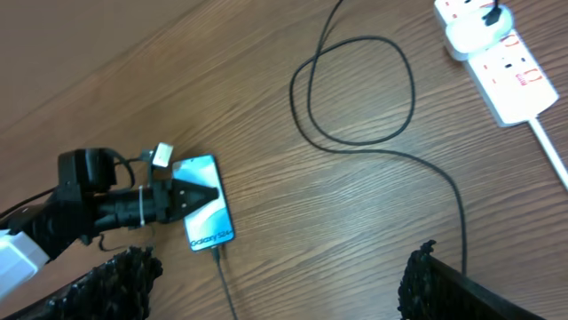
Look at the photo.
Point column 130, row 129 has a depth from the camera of 638 millimetres.
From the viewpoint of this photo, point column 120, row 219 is 435 millimetres away.
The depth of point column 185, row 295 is 528 millimetres.
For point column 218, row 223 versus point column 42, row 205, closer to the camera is point column 42, row 205.
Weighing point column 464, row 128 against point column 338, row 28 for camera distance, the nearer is point column 464, row 128.
